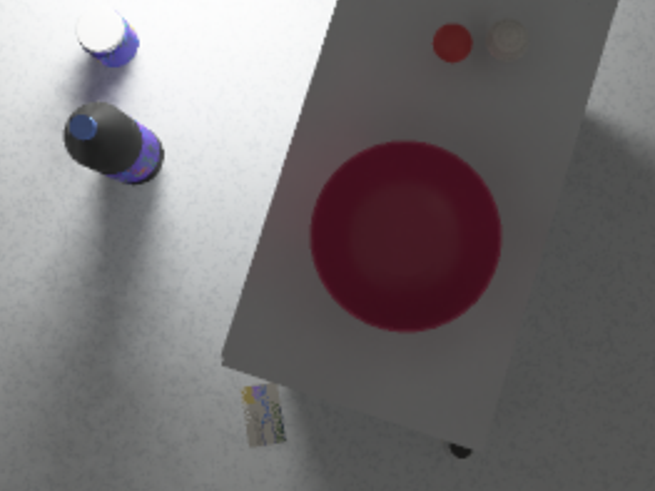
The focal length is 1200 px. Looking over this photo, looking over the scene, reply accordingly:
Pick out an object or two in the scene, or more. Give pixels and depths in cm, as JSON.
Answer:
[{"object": "jar", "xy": [108, 36], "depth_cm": 168.5}, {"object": "bowl", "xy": [404, 235], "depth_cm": 120.1}, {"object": "card", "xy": [262, 414], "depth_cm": 175.6}, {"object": "bottle", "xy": [113, 143], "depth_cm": 152.5}]

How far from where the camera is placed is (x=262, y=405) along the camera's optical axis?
1757 mm

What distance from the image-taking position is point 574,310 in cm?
173.9

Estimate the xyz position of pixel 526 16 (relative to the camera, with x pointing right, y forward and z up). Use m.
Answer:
(0.203, 1.207, 0.233)

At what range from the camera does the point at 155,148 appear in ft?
5.629

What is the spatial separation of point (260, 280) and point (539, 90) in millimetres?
339

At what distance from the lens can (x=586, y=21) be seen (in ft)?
3.950

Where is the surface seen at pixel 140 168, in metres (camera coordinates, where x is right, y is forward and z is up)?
(-0.260, 1.672, 0.109)

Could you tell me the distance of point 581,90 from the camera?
3.941ft

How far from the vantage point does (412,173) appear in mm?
1185

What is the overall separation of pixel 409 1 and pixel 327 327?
0.341 meters

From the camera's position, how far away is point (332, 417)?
175.1cm

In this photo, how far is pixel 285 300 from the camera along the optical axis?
3.966 feet

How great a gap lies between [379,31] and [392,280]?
0.253m
